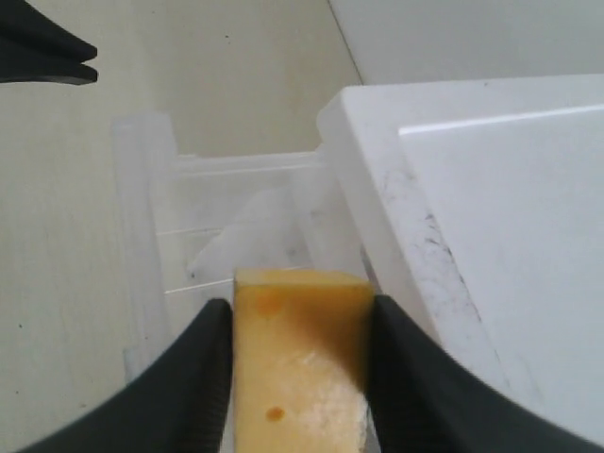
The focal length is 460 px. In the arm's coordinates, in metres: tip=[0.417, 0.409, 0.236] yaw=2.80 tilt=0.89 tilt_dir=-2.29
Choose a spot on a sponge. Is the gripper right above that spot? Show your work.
Sponge: pixel (299, 368)
Going straight down, the gripper lands at: (297, 329)
Gap right in the image ~ -0.003 m
Gap up in the image ~ -0.010 m
Image right, in the arm's axes = (cos(yaw), sin(yaw)) = (cos(2.80), sin(2.80)) = (-0.942, 0.335)
Image up, in the arm's axes = (-sin(yaw), cos(yaw)) = (-0.335, -0.942)
Move = gap right * image right + gap up * image up = -0.003 * (-0.942, 0.335) + (-0.010) * (-0.335, -0.942) = (0.006, 0.008) m
Target = tip + move = (0.417, 0.409) + (0.006, 0.008) = (0.423, 0.417) m
Length of the move = sqrt(0.006**2 + 0.008**2) = 0.010 m
Lined up (within 0.02 m)? 0.010 < 0.02, so yes
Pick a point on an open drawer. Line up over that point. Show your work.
Open drawer: pixel (236, 226)
Going straight down, the gripper lands at: (297, 329)
Gap right in the image ~ 0.054 m, ignoring height (the point only appears left of the landing spot because of the viewpoint)
Gap up in the image ~ 0.129 m
Image right, in the arm's axes = (cos(yaw), sin(yaw)) = (cos(2.80), sin(2.80)) = (-0.942, 0.335)
Image up, in the arm's axes = (-sin(yaw), cos(yaw)) = (-0.335, -0.942)
Move = gap right * image right + gap up * image up = 0.054 * (-0.942, 0.335) + 0.129 * (-0.335, -0.942) = (-0.094, -0.103) m
Target = tip + move = (0.417, 0.409) + (-0.094, -0.103) = (0.323, 0.306) m
Length of the move = sqrt((-0.094)**2 + (-0.103)**2) = 0.139 m
Already lined up (within 0.02 m)? 0.139 >= 0.02, so no
